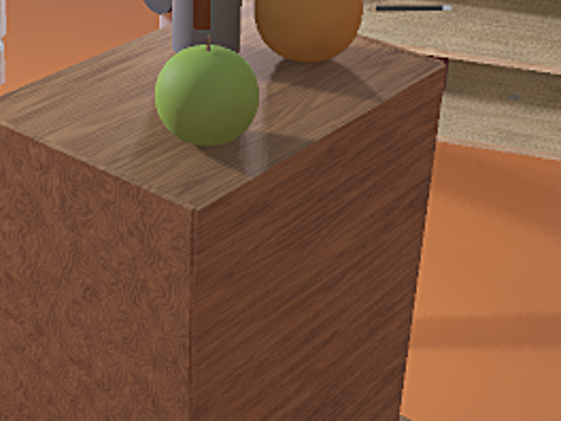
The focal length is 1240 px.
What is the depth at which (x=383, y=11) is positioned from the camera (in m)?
2.124

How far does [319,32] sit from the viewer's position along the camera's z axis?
91.6 centimetres

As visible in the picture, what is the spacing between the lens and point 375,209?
958 mm

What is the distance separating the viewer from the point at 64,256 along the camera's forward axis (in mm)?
859

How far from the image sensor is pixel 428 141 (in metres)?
0.992

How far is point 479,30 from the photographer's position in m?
2.072
